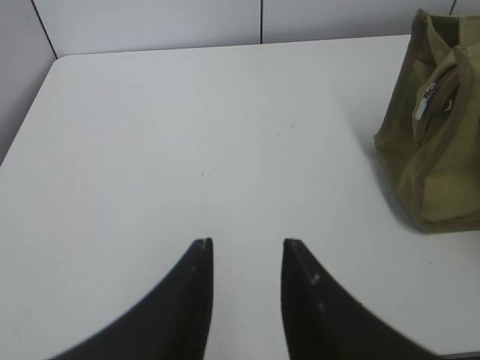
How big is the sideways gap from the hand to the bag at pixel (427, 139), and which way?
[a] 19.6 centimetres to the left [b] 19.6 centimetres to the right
b
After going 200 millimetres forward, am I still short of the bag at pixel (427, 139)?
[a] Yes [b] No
a
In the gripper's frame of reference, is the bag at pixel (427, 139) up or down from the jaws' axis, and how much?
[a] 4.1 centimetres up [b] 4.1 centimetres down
b
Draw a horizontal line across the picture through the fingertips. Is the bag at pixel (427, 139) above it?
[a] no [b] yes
b
